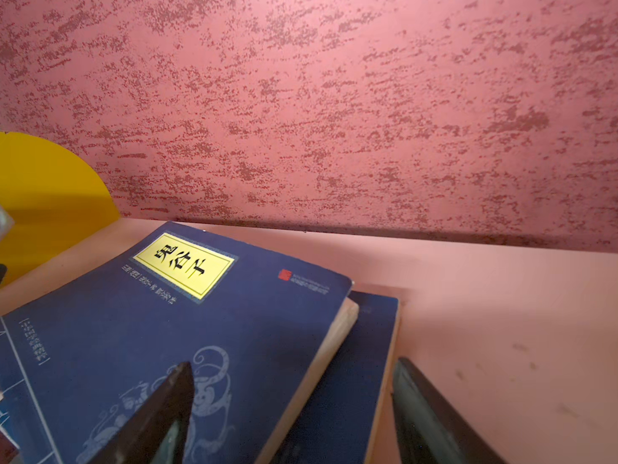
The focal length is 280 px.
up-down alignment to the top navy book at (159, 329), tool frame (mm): 35 down
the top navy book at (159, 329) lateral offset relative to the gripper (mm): 73 left
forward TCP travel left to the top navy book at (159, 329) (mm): 53
